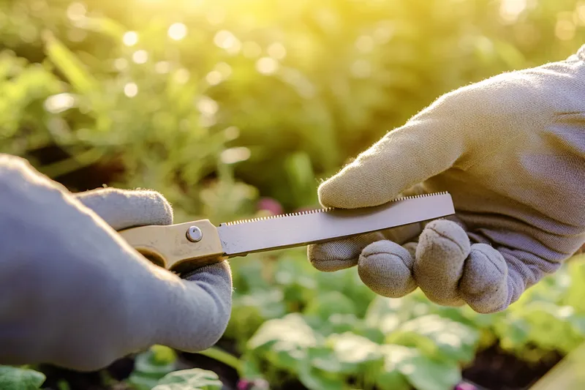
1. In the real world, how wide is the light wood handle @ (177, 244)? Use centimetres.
2.2
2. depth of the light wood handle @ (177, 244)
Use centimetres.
37.7
